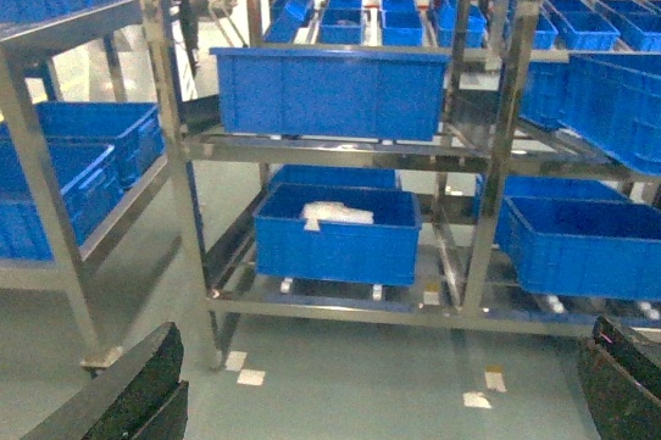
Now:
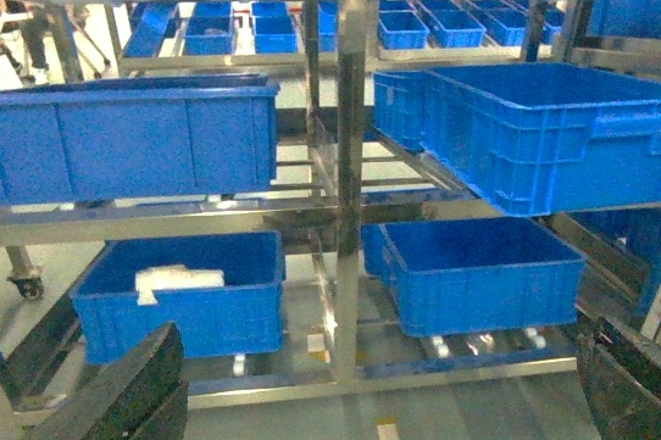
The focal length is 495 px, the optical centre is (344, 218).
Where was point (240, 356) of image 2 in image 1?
[378, 286]
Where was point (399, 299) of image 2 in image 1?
[520, 259]
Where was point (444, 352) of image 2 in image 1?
[559, 309]
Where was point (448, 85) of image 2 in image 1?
[594, 66]
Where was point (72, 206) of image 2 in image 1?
[279, 137]
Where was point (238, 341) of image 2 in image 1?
[378, 273]
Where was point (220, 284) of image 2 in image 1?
[370, 222]
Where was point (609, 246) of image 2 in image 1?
out of view
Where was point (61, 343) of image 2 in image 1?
[235, 254]
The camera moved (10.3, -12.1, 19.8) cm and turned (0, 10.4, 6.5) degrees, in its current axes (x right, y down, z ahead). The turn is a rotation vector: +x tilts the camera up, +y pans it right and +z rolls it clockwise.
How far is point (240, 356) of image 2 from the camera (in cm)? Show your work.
In image 1: (378, 286)
Lens distortion: small
Corrected for the turn = (378, 286) rotated by (0, -10.4, -6.5) degrees = (296, 287)
Shift in y = 287 - 356 = -69 px
Pixels from centre = 287 - 218 = 69 px
Depth = (focal length * move down - pixels from centre * move ahead) / shift = (495 * (-12.1) - 69 * 19.8) / (-69) = (-5989.5 - 1366.2) / (-69) = -7355.7 / (-69) = 106.6 cm
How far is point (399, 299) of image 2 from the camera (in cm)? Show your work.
In image 1: (520, 259)
Lens distortion: small
Corrected for the turn = (520, 259) rotated by (0, -10.4, -6.5) degrees = (427, 243)
Shift in y = 243 - 299 = -56 px
Pixels from centre = 243 - 218 = 25 px
Depth = (focal length * move down - pixels from centre * move ahead) / shift = (495 * (-12.1) - 25 * 19.8) / (-56) = (-5989.5 - 495) / (-56) = -6484.5 / (-56) = 115.8 cm
